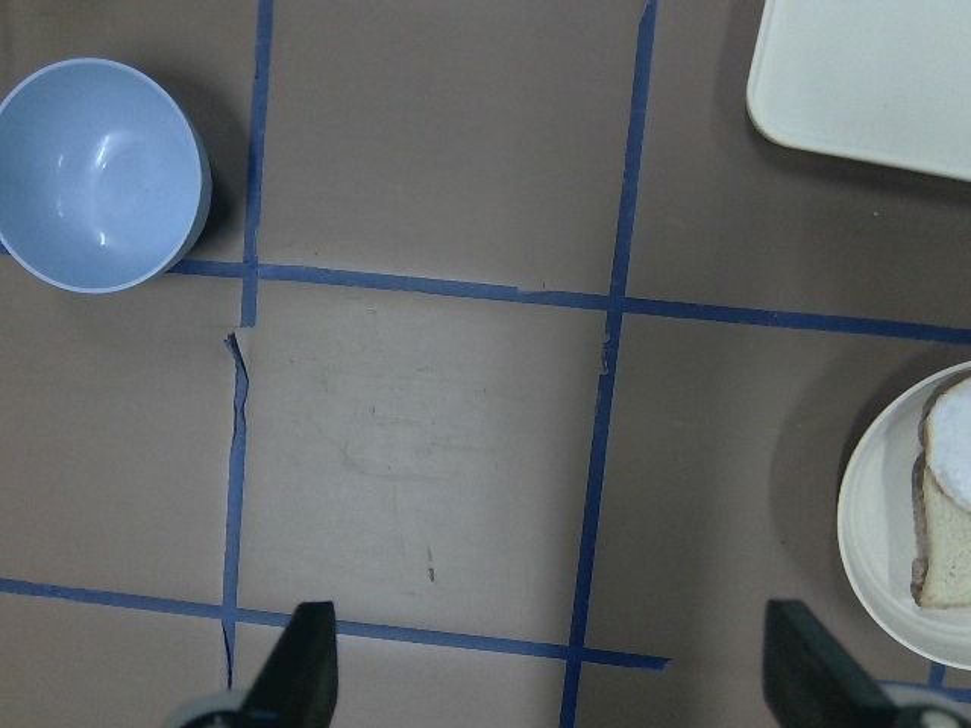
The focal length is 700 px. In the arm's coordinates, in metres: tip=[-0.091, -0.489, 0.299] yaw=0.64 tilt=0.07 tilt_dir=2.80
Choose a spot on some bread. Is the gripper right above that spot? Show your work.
Bread: pixel (942, 469)
Going straight down, the gripper lands at: (531, 429)
Error right in the picture ~ 0.250 m
Error up in the picture ~ -0.024 m
Picture right, in the arm's axes = (cos(yaw), sin(yaw)) = (cos(0.64), sin(0.64)) = (0.802, 0.597)
Picture up, in the arm's axes = (-sin(yaw), cos(yaw)) = (-0.597, 0.802)
Move = error right * picture right + error up * picture up = 0.250 * (0.802, 0.597) + (-0.024) * (-0.597, 0.802) = (0.215, 0.130) m
Goal = tip + move = (-0.091, -0.489) + (0.215, 0.130) = (0.124, -0.359) m
Distance to move = sqrt(0.215**2 + 0.130**2) = 0.251 m
Lined up (within 0.02 m)? 0.251 >= 0.02, so no
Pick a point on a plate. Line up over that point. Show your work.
Plate: pixel (874, 514)
Going straight down, the gripper lands at: (531, 429)
Error right in the picture ~ 0.219 m
Error up in the picture ~ -0.057 m
Picture right, in the arm's axes = (cos(yaw), sin(yaw)) = (cos(0.64), sin(0.64)) = (0.802, 0.597)
Picture up, in the arm's axes = (-sin(yaw), cos(yaw)) = (-0.597, 0.802)
Move = error right * picture right + error up * picture up = 0.219 * (0.802, 0.597) + (-0.057) * (-0.597, 0.802) = (0.210, 0.085) m
Goal = tip + move = (-0.091, -0.489) + (0.210, 0.085) = (0.119, -0.404) m
Distance to move = sqrt(0.210**2 + 0.085**2) = 0.227 m
Lined up before moving (within 0.02 m)? 0.227 >= 0.02, so no
